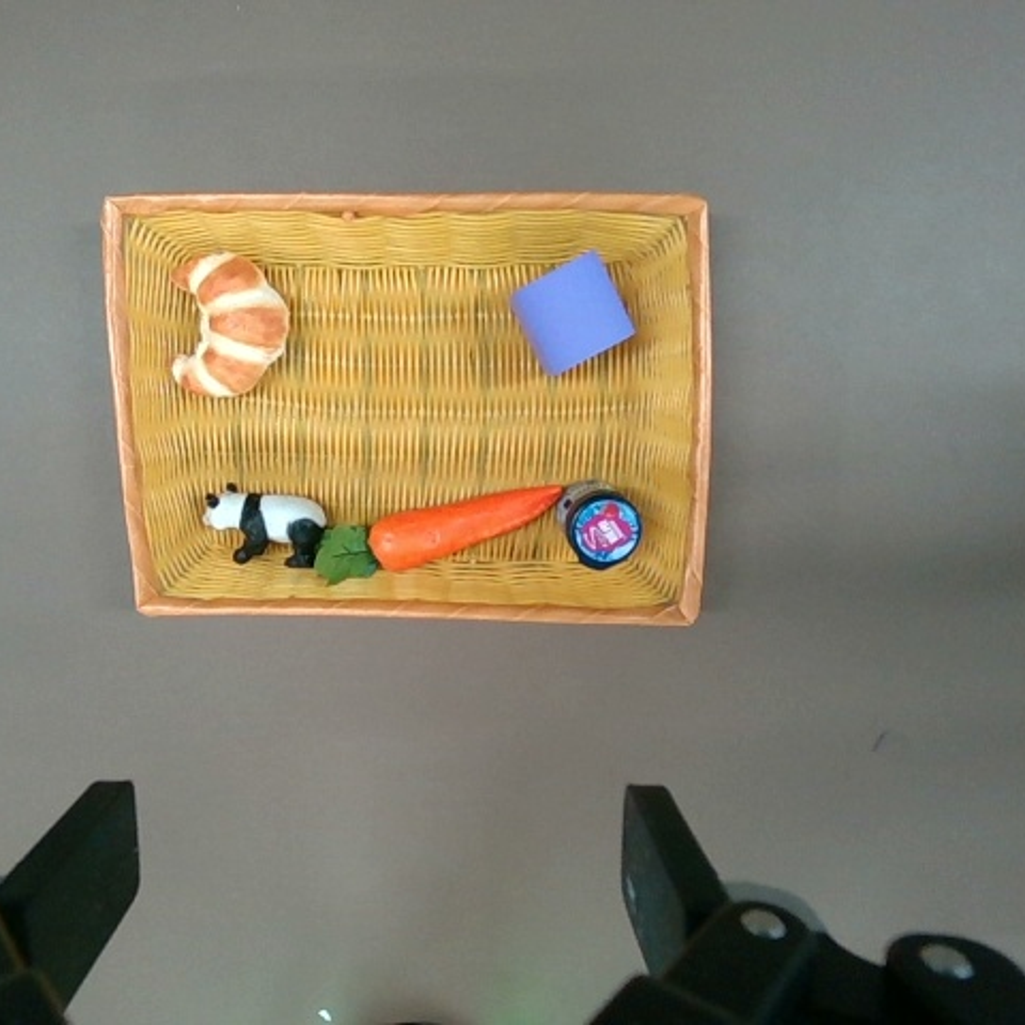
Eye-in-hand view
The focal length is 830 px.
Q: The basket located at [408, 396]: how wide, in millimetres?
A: 279 millimetres
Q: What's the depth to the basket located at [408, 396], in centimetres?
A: 61.1 centimetres
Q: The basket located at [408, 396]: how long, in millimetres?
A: 397 millimetres
